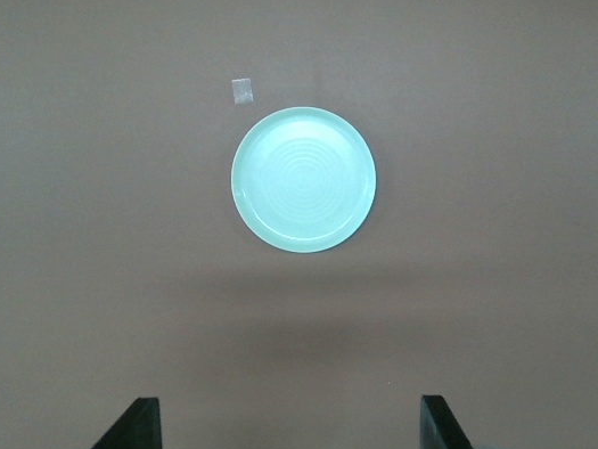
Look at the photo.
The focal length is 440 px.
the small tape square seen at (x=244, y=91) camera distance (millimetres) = 570
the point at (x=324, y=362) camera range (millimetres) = 610
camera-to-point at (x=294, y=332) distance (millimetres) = 607
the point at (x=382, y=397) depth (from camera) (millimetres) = 612
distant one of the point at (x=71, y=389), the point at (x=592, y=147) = point at (x=71, y=389)
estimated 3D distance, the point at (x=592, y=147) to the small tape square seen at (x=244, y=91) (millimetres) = 454
